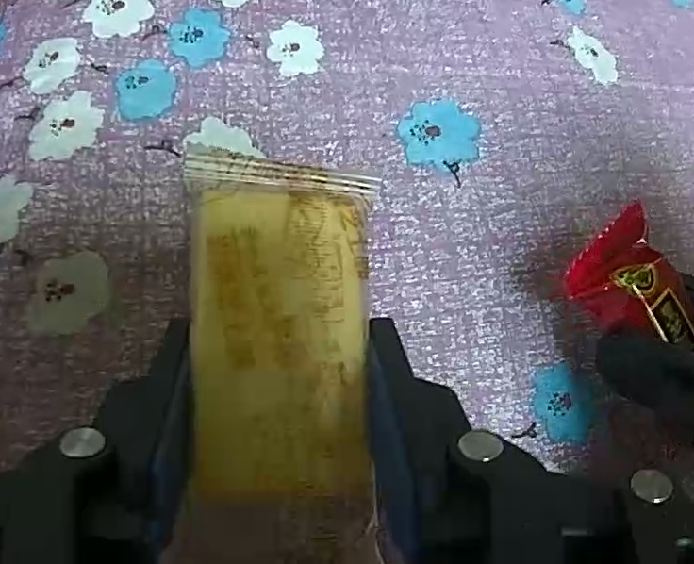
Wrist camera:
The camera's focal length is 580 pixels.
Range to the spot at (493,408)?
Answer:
13.9 cm from the camera.
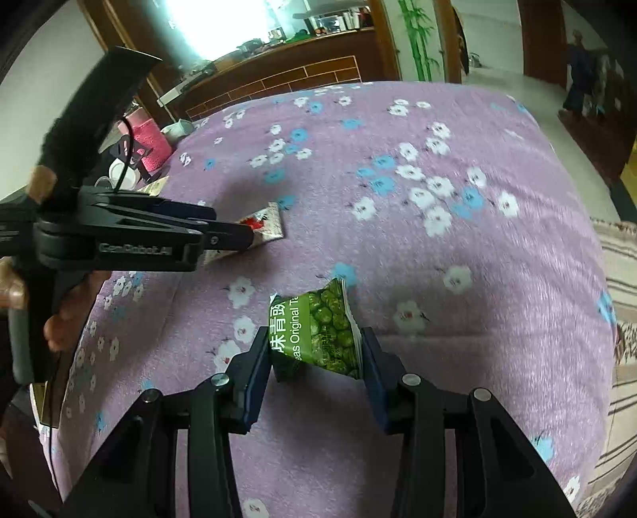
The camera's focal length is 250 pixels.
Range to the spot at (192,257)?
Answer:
10.3 cm from the camera.
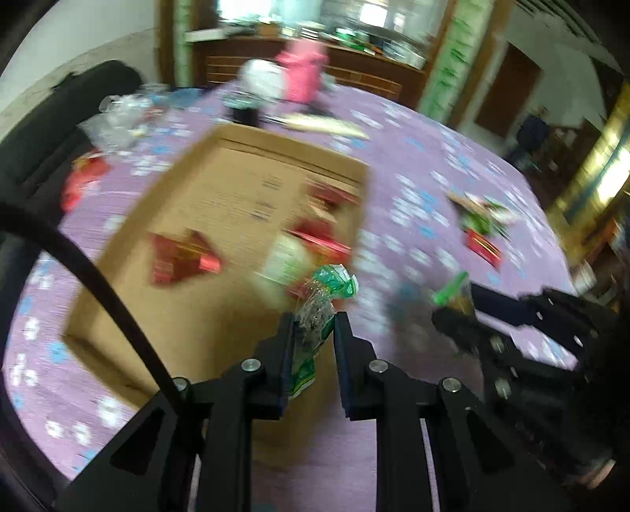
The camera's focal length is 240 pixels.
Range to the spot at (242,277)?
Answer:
19.4 cm from the camera.
